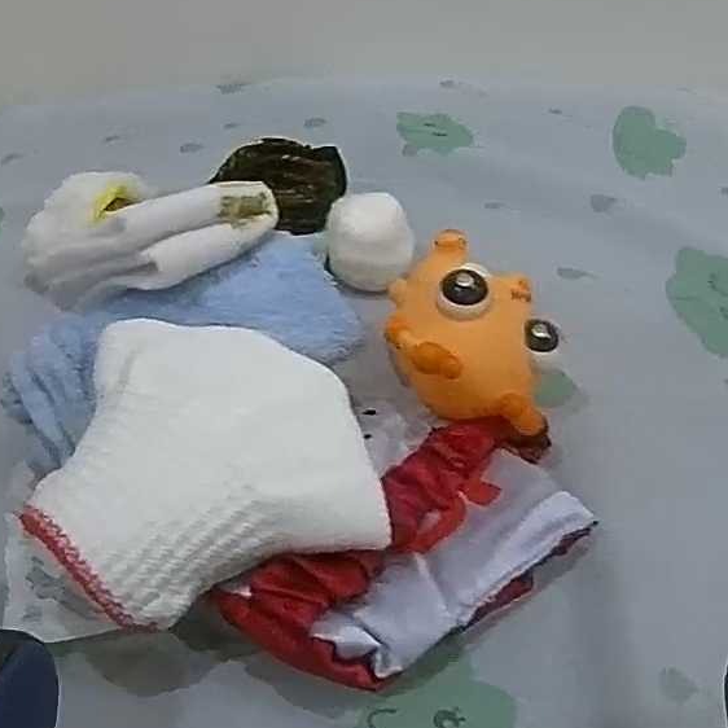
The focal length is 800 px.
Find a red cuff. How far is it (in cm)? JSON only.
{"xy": [78, 568], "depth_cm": 17.4}
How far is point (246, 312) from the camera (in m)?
0.249
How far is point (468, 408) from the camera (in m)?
0.247
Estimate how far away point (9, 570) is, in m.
0.236
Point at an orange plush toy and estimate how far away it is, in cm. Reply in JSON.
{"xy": [476, 340], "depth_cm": 23.9}
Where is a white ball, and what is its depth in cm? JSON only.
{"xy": [369, 231], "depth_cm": 32.4}
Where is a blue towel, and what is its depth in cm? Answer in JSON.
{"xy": [266, 301], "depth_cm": 25.3}
